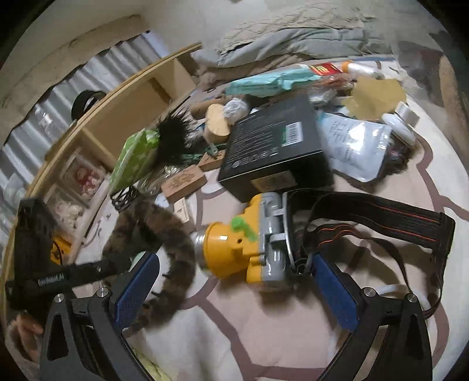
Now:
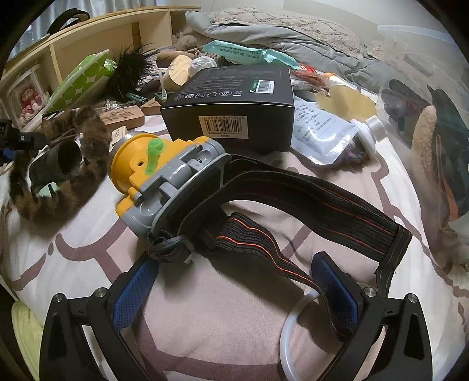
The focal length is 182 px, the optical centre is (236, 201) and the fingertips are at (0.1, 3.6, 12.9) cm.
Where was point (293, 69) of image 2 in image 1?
[312, 82]
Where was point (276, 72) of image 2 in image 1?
[297, 107]
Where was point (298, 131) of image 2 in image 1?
[339, 153]
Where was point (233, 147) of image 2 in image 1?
[289, 189]
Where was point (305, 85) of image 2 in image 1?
[330, 94]
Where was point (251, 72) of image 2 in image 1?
[276, 116]
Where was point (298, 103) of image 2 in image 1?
[330, 121]
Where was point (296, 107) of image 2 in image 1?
[330, 128]
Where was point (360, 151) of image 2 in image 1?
[400, 146]
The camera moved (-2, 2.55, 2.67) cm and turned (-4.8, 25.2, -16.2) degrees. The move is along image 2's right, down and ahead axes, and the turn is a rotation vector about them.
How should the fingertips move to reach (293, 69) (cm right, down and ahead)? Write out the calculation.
Same point in image 1: (312, 82)
Lens distortion: too large to triangulate
Estimated depth ≈ 20.4 cm
Right of the camera ≈ 8.3 cm
Down from the camera ≈ -19.4 cm
Offset = (right, down, depth) - fingertips = (8.3, -19.4, 20.4) - (0.1, 3.6, 12.9) = (8.2, -23.0, 7.5) cm
Would closing now pinch that exact spot? no
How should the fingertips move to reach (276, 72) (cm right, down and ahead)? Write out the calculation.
Same point in image 1: (297, 107)
Lens distortion: too large to triangulate
Estimated depth ≈ 13.6 cm
Right of the camera ≈ 3.8 cm
Down from the camera ≈ -12.2 cm
Offset = (right, down, depth) - fingertips = (3.8, -12.2, 13.6) - (0.1, 3.6, 12.9) = (3.7, -15.8, 0.7) cm
Would closing now pinch that exact spot? no
